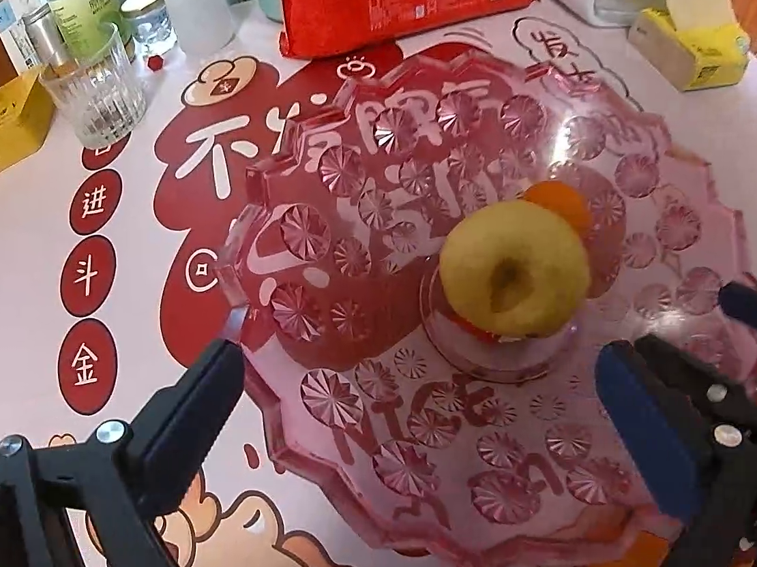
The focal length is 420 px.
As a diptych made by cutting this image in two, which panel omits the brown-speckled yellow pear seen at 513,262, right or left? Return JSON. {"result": "left"}
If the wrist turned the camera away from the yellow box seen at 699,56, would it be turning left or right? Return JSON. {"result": "left"}
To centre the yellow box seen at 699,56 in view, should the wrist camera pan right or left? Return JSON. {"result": "right"}
